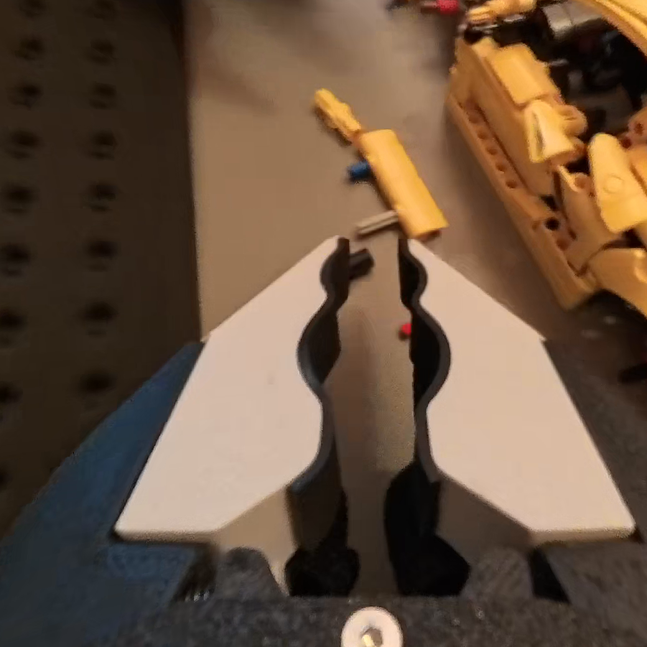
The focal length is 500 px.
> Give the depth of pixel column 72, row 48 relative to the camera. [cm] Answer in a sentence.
The distance between the lens and pixel column 72, row 48 is 18.9cm.
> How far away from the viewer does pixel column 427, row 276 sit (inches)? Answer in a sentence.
Relative to the camera, pixel column 427, row 276 sits at a depth of 4.4in.
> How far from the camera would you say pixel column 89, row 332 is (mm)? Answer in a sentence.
The estimated depth of pixel column 89, row 332 from the camera is 155mm.
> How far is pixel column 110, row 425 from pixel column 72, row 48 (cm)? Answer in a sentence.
Measured point to point, pixel column 110, row 425 and pixel column 72, row 48 are 16.7cm apart.
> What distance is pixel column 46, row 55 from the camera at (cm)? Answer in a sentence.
From the viewpoint of this photo, pixel column 46, row 55 is 18.7cm away.
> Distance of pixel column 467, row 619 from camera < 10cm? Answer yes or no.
Yes.
